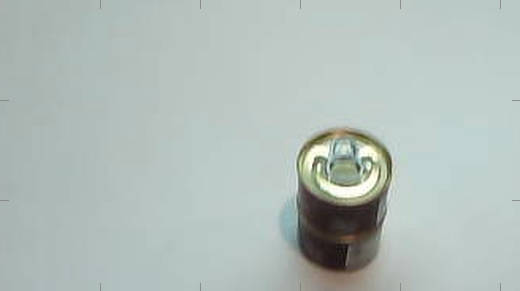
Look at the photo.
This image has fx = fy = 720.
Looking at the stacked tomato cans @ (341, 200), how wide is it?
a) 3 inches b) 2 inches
b
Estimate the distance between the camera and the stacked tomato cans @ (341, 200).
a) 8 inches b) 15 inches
b
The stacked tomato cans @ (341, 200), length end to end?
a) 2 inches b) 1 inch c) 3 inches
c
